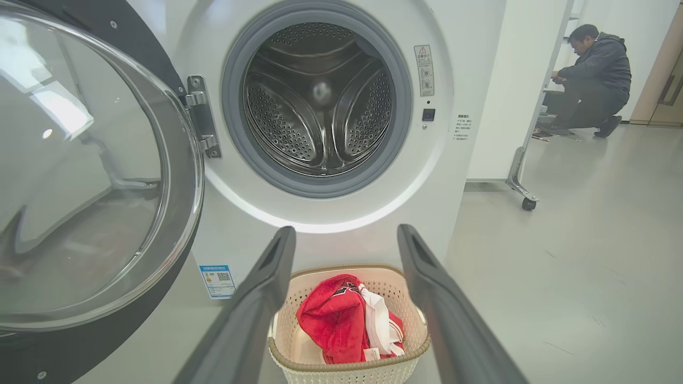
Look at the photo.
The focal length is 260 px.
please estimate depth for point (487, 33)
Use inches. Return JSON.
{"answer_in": 15.0}
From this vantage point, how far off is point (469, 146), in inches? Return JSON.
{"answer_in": 18.8}
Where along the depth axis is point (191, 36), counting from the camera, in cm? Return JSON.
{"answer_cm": 37.3}
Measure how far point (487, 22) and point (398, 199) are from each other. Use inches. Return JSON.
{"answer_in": 12.7}
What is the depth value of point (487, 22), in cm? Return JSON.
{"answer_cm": 37.3}
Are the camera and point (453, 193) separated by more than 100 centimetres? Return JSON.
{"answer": false}
